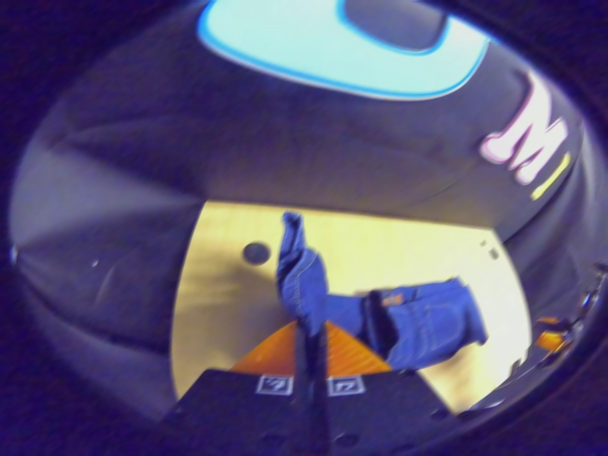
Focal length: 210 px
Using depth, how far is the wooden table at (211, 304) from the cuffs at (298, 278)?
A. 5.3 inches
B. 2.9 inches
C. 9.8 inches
C.
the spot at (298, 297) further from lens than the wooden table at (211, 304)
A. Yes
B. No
B.
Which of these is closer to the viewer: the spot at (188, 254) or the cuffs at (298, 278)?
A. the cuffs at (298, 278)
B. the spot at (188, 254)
A.
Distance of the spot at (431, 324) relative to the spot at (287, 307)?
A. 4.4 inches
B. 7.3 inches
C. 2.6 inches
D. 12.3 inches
D.
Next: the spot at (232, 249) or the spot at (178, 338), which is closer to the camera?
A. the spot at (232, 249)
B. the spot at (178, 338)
B.
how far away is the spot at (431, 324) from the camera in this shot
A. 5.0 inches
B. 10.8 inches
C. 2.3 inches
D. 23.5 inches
B.
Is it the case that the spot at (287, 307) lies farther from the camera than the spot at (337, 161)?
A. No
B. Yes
A.
